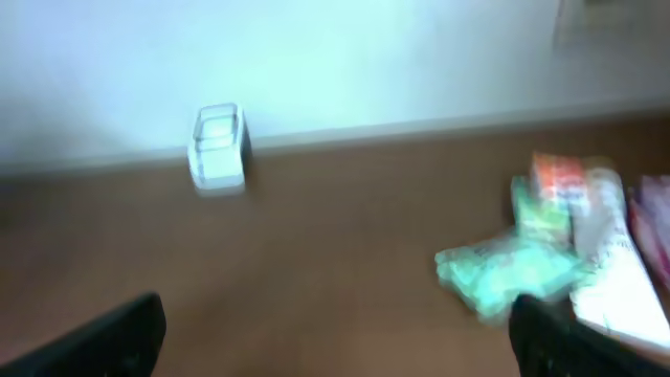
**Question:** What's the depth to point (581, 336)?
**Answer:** 68 millimetres

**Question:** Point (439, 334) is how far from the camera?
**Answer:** 317 millimetres

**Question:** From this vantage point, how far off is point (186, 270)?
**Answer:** 431 millimetres

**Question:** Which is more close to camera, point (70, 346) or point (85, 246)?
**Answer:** Point (70, 346)

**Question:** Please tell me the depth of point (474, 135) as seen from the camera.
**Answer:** 615 millimetres

